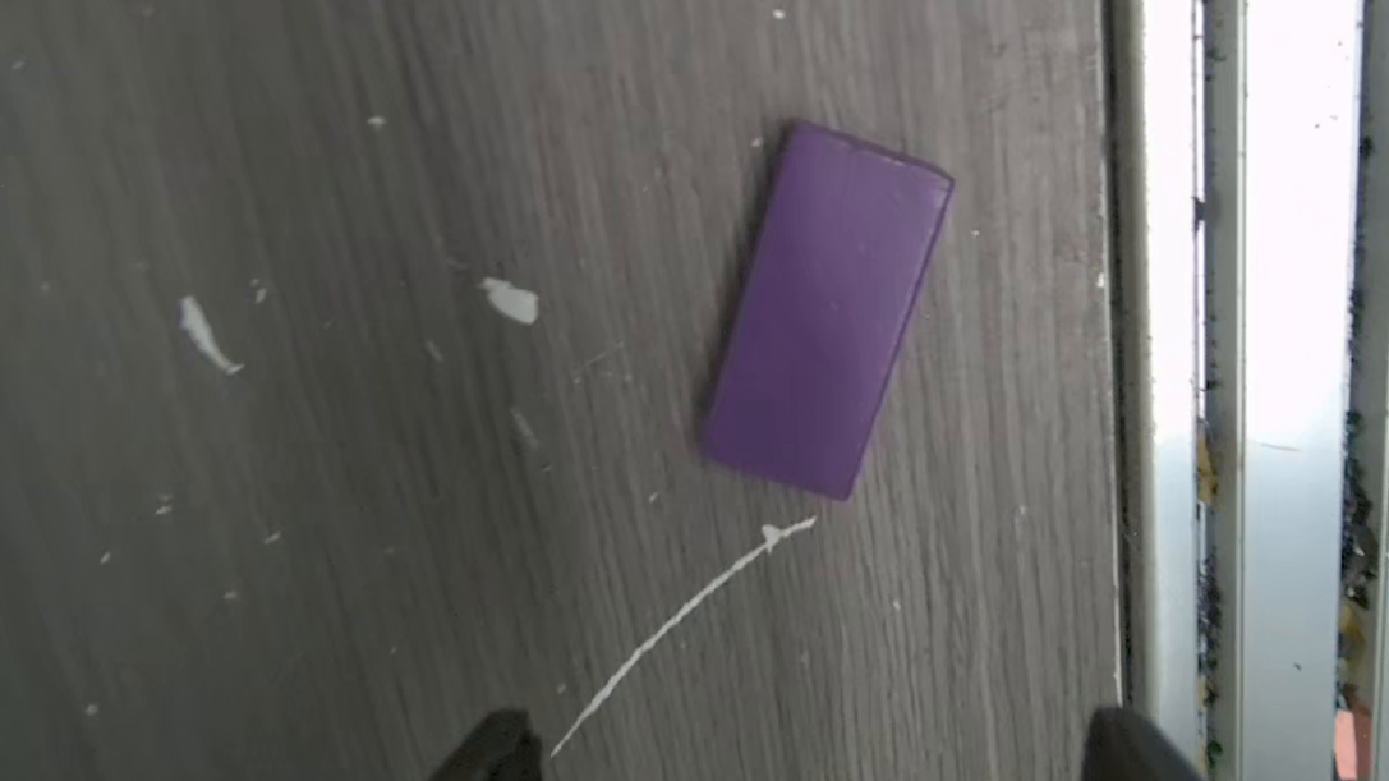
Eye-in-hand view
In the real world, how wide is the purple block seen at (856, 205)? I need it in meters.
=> Approximately 0.029 meters.
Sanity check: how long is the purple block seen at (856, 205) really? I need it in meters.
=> Approximately 0.060 meters.
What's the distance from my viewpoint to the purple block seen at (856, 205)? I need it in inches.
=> Approximately 5.8 inches.
